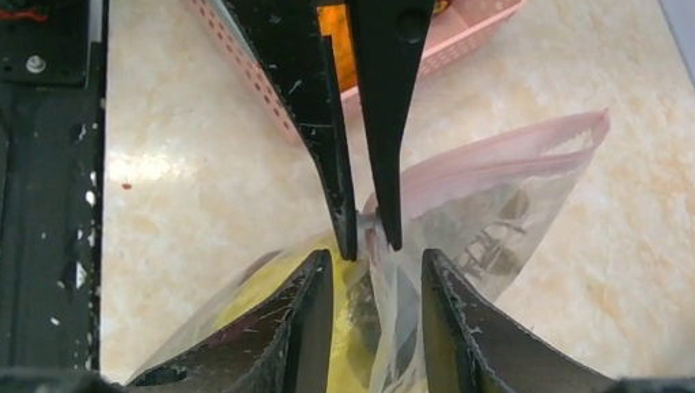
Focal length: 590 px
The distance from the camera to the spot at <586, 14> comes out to 28.9 inches.
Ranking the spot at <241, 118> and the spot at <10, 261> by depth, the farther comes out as the spot at <241, 118>.
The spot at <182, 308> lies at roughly 18.0 inches from the camera.
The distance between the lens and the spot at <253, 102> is 21.4 inches.
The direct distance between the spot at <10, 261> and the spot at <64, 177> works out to 2.9 inches.
